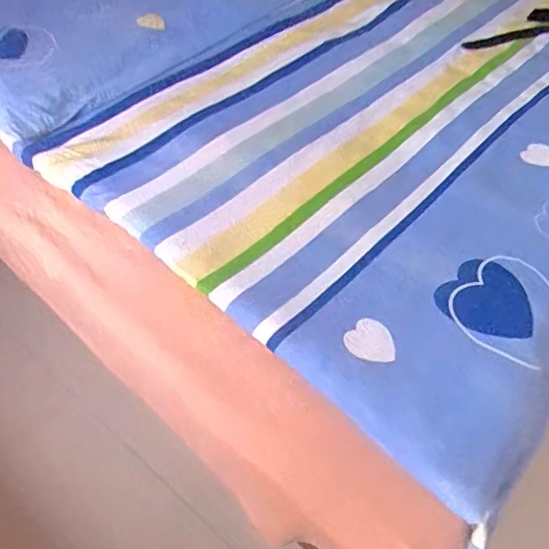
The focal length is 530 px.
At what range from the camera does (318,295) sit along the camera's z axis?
2.695 feet

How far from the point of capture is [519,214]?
97.0cm

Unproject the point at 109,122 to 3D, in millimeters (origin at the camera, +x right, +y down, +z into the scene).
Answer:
(-349, -322, 1105)

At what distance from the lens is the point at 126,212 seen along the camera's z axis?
91.9 centimetres

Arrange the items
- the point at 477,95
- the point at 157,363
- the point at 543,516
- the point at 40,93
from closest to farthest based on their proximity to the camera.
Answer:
1. the point at 157,363
2. the point at 40,93
3. the point at 477,95
4. the point at 543,516

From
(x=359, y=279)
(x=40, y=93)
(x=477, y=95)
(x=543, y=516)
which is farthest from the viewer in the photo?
(x=543, y=516)

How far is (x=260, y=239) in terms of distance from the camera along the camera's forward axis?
88.7 centimetres

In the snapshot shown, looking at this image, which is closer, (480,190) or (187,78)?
(480,190)

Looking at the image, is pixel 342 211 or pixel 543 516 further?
pixel 543 516

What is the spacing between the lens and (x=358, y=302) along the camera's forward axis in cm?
80.9

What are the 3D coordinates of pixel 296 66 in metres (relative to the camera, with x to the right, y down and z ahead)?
(0.055, -0.516, 1.294)

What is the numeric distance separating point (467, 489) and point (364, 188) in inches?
21.80

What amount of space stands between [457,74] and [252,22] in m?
0.558

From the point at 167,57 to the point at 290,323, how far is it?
79.1 centimetres

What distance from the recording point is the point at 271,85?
1210mm

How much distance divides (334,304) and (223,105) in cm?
57.7

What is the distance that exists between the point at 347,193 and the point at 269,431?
0.452 m

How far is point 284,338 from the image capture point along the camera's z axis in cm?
76.9

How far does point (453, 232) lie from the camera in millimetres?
925

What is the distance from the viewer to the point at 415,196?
992 millimetres

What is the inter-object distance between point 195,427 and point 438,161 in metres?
0.690

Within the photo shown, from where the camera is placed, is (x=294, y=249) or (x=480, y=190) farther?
(x=480, y=190)

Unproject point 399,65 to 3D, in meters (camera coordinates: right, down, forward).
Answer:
(0.309, -0.517, 1.294)
